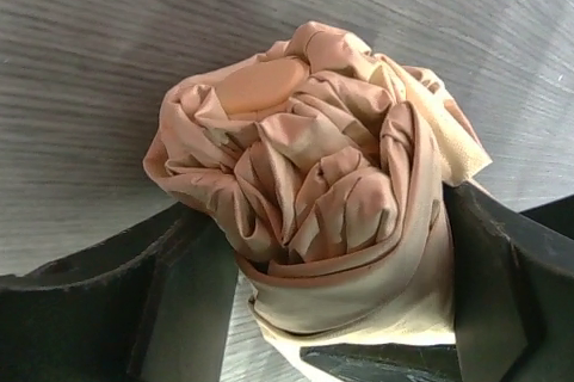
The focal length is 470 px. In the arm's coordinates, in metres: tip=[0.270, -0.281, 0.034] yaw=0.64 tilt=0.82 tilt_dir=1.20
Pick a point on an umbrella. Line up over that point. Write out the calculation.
Umbrella: at (313, 147)
Going straight down, the gripper lands at: (292, 153)
Error right in the image ≈ -0.027 m, ignoring height (the point only appears right of the landing spot because of the viewpoint)
Error up in the image ≈ 0.034 m
Image right, in the arm's axes = (cos(yaw), sin(yaw)) = (cos(0.64), sin(0.64)) = (0.802, 0.597)
Image up, in the arm's axes = (-sin(yaw), cos(yaw)) = (-0.597, 0.802)
Move = error right × image right + error up × image up = -0.027 × (0.802, 0.597) + 0.034 × (-0.597, 0.802) = (-0.042, 0.011) m
Target = tip + move = (0.270, -0.281) + (-0.042, 0.011) = (0.228, -0.270) m
Distance to move = √((-0.042)² + 0.011²) = 0.043 m
Lined up before moving (within 0.02 m)? 0.043 ≥ 0.02, so no
